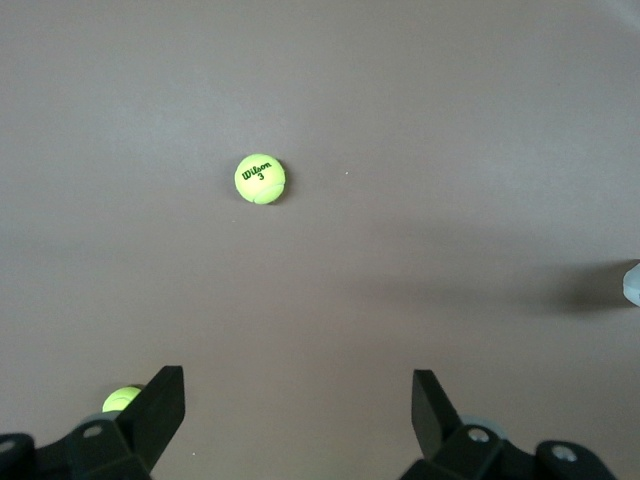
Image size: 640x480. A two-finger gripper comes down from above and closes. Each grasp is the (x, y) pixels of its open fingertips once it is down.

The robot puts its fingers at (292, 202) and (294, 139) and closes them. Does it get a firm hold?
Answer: No

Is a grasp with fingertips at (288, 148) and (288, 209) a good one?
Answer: No

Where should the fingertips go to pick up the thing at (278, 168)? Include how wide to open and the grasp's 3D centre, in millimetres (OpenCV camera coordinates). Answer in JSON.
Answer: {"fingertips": [[261, 147], [261, 209]], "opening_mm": 86, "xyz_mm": [-86, -93, 547]}

